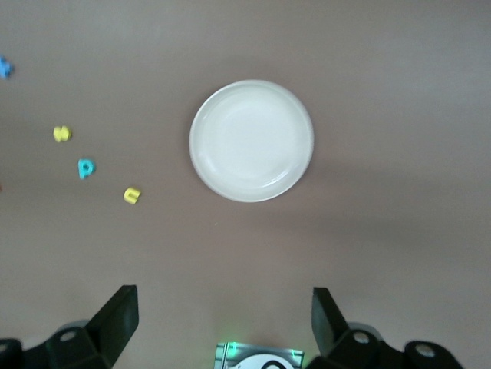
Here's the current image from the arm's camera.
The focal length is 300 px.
1. Does the beige plate @ 252,141 lie on the left-hand or right-hand side of the gripper? Format: JSON
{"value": "right"}
2. Along the gripper's pointing direction, would the beige plate @ 252,141 lie beyond a 200 mm advance? Format: JSON
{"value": true}
